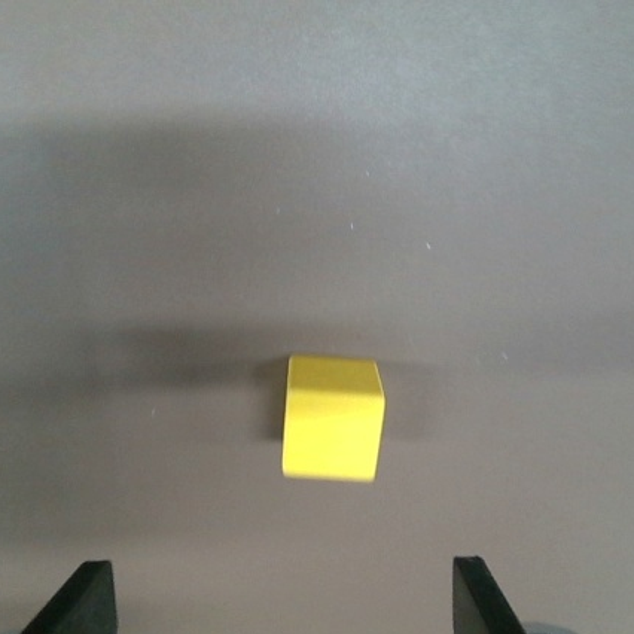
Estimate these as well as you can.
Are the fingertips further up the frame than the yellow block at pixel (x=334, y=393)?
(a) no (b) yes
(a) no

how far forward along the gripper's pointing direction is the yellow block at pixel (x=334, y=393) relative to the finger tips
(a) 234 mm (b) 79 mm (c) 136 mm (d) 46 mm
(c) 136 mm

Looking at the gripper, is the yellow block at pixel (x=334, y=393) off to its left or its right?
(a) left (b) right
(b) right

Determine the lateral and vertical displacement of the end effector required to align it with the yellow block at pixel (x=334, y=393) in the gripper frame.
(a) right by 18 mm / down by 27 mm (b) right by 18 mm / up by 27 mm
(b) right by 18 mm / up by 27 mm

